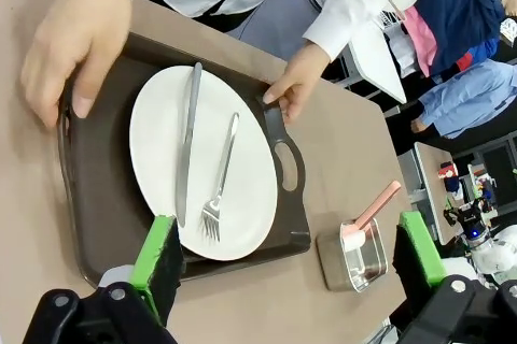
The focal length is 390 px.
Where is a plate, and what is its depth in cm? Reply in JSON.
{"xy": [253, 175], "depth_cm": 55.3}
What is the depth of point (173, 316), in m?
0.371
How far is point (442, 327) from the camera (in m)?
0.078
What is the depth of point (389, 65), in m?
1.707
